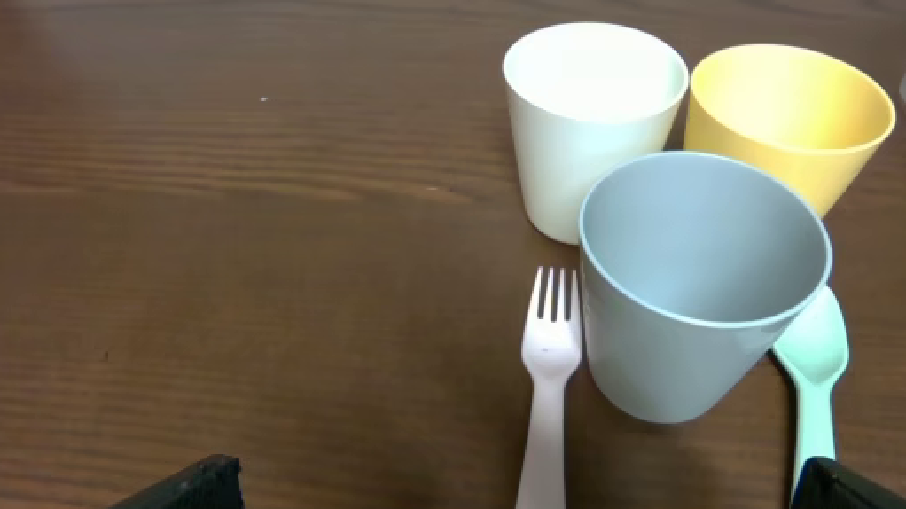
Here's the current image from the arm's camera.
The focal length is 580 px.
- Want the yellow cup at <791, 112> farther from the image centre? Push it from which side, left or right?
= left
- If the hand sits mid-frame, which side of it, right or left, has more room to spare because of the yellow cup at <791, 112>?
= left
